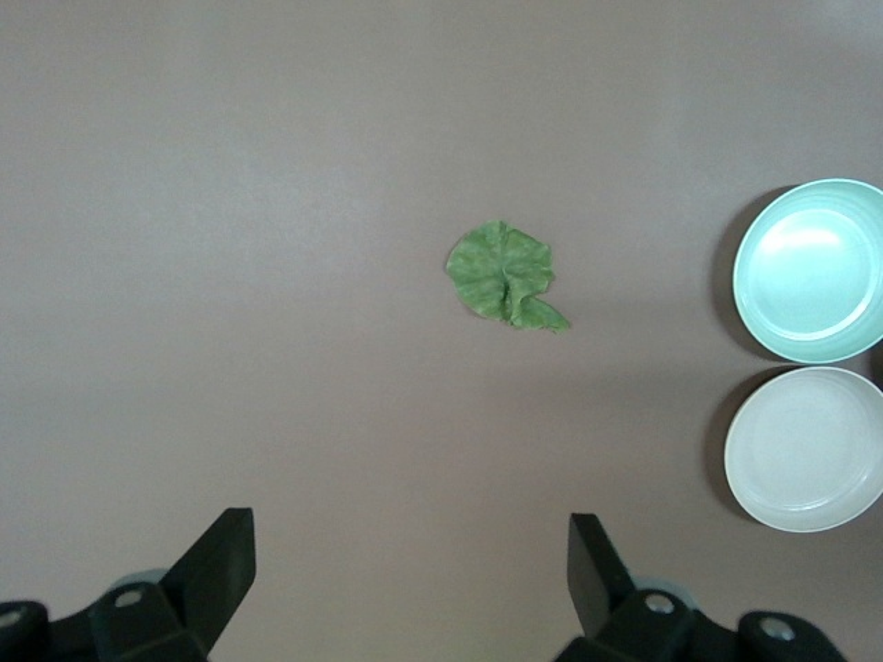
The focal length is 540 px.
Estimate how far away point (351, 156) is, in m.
0.58
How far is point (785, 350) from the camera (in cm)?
58.5
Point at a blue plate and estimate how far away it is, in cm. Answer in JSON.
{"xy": [807, 275], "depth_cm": 58.6}
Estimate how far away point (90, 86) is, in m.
0.57
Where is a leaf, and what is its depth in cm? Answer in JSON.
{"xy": [498, 265], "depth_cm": 59.2}
